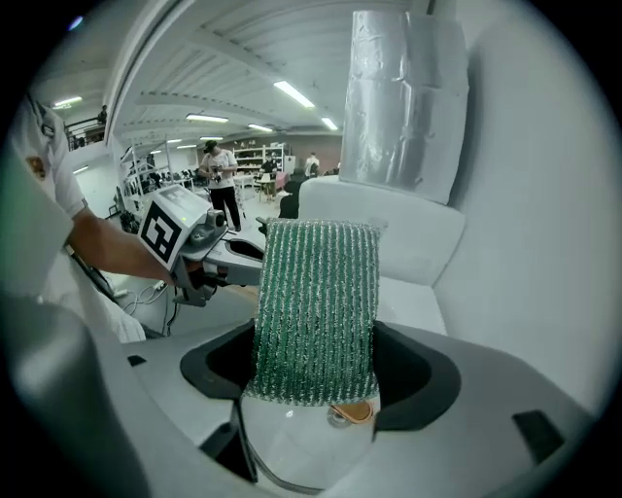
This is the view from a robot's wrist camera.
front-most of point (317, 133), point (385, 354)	point (385, 354)
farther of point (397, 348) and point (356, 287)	point (356, 287)
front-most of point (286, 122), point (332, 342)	point (332, 342)
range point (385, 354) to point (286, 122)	572.3cm
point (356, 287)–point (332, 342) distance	4.1cm
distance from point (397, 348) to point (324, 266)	6.9cm
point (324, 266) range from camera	10.3cm
